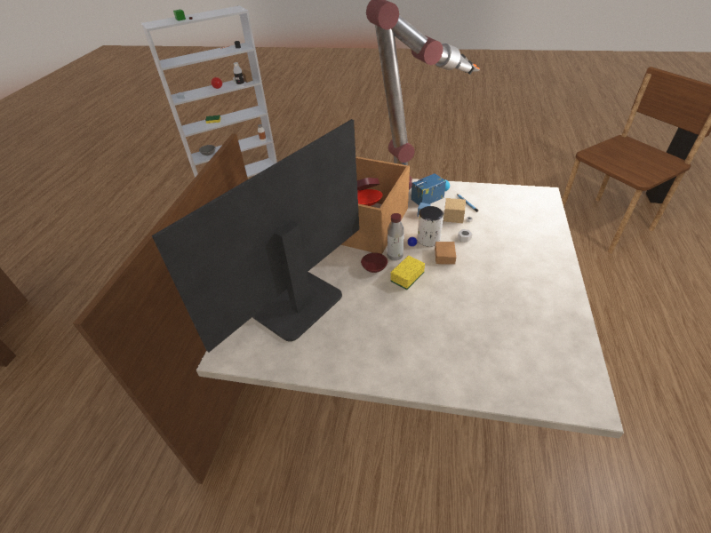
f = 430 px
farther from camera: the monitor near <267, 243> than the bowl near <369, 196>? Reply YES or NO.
NO.
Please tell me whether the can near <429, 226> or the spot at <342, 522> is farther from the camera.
spot at <342, 522>
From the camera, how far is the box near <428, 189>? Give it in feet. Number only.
5
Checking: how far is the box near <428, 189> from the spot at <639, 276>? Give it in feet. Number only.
5
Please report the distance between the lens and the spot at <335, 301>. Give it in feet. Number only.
4
